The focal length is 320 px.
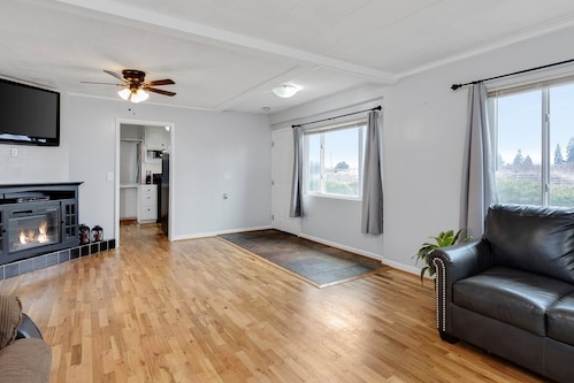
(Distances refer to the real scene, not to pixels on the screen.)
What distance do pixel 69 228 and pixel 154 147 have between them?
383 cm

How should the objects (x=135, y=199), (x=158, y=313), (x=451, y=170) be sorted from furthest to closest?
(x=135, y=199) > (x=451, y=170) > (x=158, y=313)

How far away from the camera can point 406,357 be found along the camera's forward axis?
2.25 m

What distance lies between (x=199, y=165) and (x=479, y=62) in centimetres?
467

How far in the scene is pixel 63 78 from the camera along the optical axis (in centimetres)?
415

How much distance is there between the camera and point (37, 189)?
13.8ft

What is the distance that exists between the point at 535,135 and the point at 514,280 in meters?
1.44

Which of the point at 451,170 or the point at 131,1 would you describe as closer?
the point at 131,1

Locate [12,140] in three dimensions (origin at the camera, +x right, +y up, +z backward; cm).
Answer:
(-350, 65, -411)

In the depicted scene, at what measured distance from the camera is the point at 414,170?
3.86 metres

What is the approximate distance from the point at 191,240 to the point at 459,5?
5.13 meters

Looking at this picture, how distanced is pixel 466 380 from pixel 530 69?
256cm

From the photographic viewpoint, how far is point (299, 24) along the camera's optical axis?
2593mm

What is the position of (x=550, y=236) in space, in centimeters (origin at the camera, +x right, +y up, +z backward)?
(198, -33, -242)

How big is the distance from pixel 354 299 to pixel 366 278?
2.08 ft

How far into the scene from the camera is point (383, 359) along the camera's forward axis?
223cm

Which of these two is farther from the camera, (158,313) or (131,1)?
(158,313)

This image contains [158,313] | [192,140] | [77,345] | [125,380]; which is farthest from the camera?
[192,140]

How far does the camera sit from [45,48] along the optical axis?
3117mm

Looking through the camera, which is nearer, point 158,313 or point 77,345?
point 77,345

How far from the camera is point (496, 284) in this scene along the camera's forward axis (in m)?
2.22

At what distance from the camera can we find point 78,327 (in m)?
2.67

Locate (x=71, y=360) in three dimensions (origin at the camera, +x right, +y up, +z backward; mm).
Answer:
(-1436, -1124, -2218)
